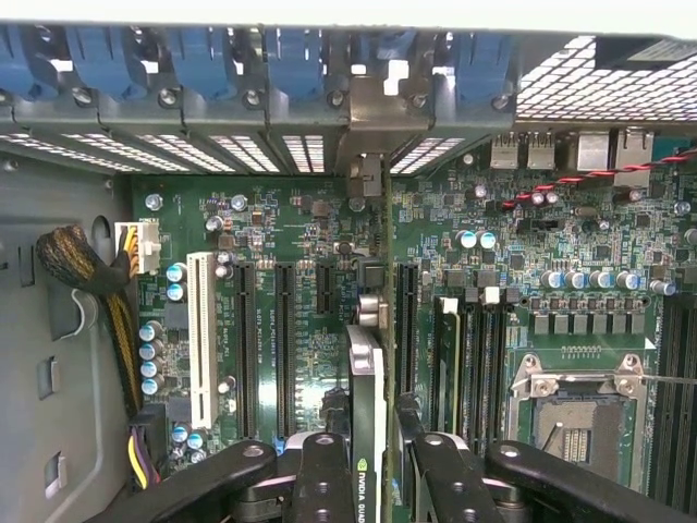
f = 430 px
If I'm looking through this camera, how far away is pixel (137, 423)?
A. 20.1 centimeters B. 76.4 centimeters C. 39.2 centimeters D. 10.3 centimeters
A. 20.1 centimeters
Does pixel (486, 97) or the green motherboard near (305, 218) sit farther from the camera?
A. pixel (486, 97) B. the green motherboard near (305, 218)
B. the green motherboard near (305, 218)
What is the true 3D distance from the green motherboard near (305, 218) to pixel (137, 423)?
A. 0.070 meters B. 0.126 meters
B. 0.126 meters
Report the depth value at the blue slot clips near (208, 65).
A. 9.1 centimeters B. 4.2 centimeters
A. 9.1 centimeters
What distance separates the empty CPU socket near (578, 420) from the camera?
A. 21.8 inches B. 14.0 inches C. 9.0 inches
C. 9.0 inches
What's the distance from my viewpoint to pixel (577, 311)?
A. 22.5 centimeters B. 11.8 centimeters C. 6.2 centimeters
A. 22.5 centimeters
